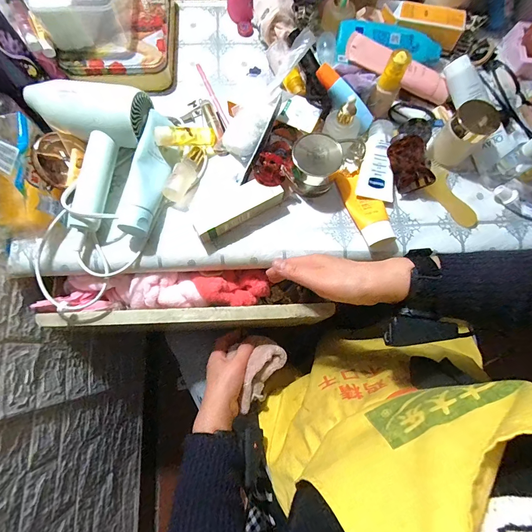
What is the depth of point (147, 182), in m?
0.400
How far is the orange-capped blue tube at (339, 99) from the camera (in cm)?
44.3
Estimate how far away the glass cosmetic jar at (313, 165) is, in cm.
42.5
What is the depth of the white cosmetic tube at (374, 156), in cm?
44.3
